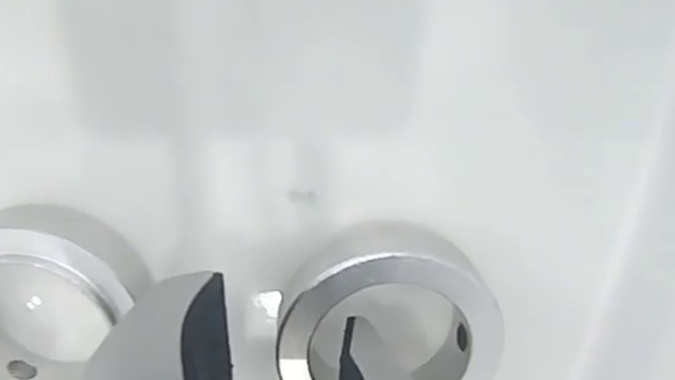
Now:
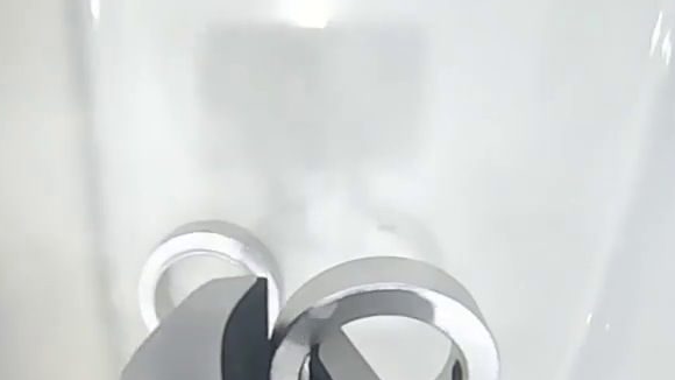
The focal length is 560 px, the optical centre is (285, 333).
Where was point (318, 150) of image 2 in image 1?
[177, 80]
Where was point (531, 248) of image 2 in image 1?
[523, 213]
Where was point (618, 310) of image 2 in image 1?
[649, 293]
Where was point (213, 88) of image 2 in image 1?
out of view
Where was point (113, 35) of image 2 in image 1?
out of view
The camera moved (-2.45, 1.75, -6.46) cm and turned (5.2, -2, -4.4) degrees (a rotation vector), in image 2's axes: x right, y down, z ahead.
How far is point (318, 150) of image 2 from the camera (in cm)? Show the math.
Same point in image 1: (177, 80)
Lens distortion: small
Without the rotation = (177, 80) rotated by (-5.2, 2, 4.4) degrees = (218, 134)
Parallax in x = 218 - 318 = -100 px
Pixels from centre = 218 - 285 = -67 px
Depth = (focal length * move right - pixels from centre * move ahead) / parallax = (560 * (-2.45) - (-67) * (-6.46)) / (-100) = (-1372 - 432.82) / (-100) = -1804.82 / (-100) = 18.0 cm
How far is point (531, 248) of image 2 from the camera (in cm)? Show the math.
Same point in image 1: (523, 213)
Lens distortion: small
Without the rotation = (523, 213) rotated by (-5.2, 2, 4.4) degrees = (550, 283)
Parallax in y = 283 - 248 = 35 px
Pixels from centre = 283 - 333 = -50 px
Depth = (focal length * move down - pixels from centre * move ahead) / parallax = (560 * 1.75 - (-50) * (-6.46)) / 35 = (980 - 323) / 35 = 657 / 35 = 18.8 cm
